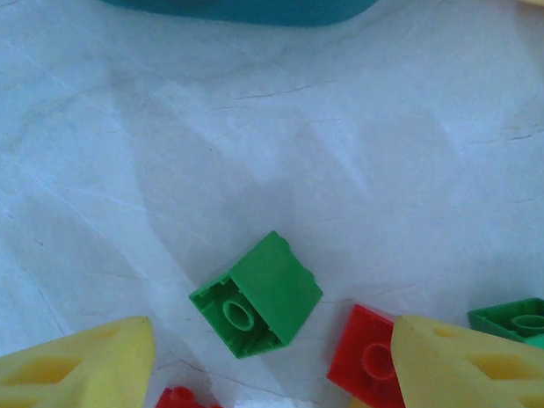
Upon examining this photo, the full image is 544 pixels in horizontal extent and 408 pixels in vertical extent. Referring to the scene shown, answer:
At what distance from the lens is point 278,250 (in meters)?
0.13

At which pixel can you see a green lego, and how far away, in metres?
(256, 295), 0.113 metres

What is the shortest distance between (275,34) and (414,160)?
79mm

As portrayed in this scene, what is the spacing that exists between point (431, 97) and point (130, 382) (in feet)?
0.49

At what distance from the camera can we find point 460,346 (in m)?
0.07

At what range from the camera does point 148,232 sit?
0.464ft

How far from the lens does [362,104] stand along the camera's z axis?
146mm

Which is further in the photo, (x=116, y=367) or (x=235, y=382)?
(x=235, y=382)

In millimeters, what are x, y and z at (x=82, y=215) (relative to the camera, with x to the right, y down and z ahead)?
(-78, 5, 141)

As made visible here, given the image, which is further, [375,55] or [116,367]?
[375,55]

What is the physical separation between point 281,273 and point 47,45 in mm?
133

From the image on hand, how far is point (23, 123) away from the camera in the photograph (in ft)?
0.46

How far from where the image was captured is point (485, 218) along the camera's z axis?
14.7 cm

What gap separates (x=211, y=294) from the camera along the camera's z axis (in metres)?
0.13

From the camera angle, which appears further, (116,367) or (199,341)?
(199,341)

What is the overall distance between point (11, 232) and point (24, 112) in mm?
49

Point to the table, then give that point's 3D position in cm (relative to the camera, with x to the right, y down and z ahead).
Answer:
(363,168), at (3.8, -1.5, 14.5)

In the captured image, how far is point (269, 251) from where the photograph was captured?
12.6 centimetres

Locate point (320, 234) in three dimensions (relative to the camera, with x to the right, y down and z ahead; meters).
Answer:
(0.020, 0.013, 0.144)
